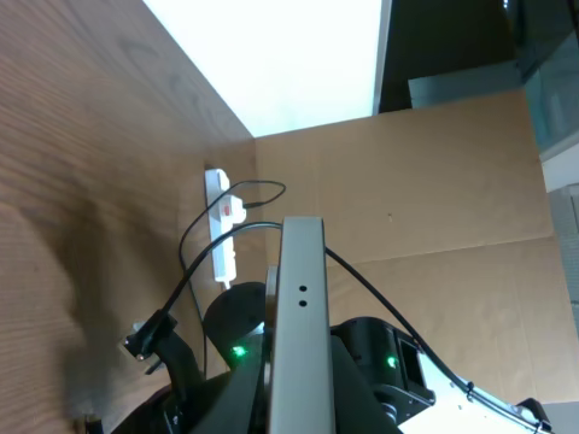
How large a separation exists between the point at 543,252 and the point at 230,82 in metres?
0.858

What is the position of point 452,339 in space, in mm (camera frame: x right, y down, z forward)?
(412, 308, 965)

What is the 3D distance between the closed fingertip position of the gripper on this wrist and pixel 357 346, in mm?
237

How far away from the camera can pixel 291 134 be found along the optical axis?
3.724 ft

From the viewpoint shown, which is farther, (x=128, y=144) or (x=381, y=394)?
(x=128, y=144)

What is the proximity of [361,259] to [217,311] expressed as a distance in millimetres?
781

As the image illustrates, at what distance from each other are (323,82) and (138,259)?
23.49 inches

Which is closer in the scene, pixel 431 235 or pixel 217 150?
pixel 217 150

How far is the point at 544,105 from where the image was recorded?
105.60 inches

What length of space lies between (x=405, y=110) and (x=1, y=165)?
0.975m

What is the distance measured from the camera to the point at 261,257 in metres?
1.062

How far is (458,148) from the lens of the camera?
3.368 ft

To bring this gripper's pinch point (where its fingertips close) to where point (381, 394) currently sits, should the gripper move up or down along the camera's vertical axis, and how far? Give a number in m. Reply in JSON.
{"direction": "down", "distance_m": 0.099}

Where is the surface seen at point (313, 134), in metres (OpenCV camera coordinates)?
(0.068, -0.237, 1.123)

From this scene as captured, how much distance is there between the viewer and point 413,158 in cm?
104.9

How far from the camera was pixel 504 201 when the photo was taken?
0.986m

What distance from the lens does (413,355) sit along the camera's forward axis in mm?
341

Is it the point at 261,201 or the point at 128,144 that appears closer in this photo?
the point at 128,144

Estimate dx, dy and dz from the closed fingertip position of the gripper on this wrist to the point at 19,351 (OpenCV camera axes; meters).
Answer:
(-0.205, 0.067, 0.204)

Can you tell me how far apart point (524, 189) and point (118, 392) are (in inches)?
39.39

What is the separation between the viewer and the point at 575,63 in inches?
94.81

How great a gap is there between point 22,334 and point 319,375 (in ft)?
1.034

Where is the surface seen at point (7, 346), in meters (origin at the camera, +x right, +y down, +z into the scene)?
(-0.204, 0.094, 0.290)

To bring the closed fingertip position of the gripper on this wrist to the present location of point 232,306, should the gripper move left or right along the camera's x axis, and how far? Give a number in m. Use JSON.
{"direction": "left", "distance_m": 0.046}

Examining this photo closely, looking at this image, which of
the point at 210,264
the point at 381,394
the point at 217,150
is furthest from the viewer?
the point at 217,150

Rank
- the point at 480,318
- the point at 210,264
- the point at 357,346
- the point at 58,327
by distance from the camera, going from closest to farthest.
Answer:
1. the point at 357,346
2. the point at 58,327
3. the point at 210,264
4. the point at 480,318

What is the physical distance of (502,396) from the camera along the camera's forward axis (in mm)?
926
